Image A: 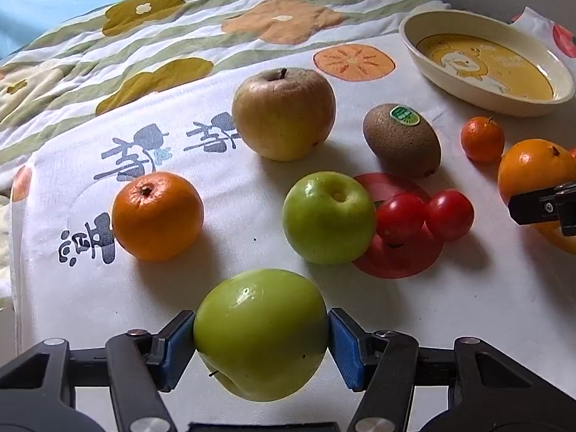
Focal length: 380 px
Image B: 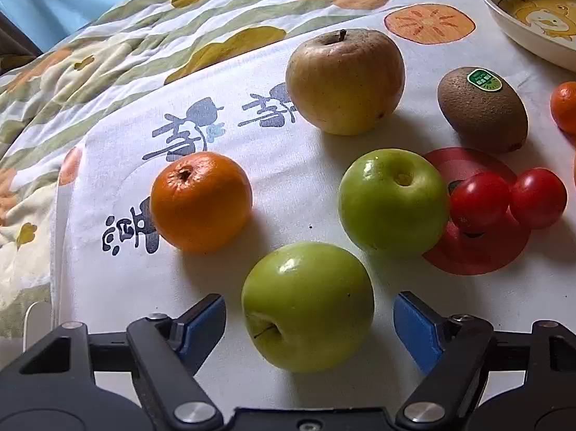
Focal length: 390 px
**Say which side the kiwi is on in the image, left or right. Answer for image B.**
right

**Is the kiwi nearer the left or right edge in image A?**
right

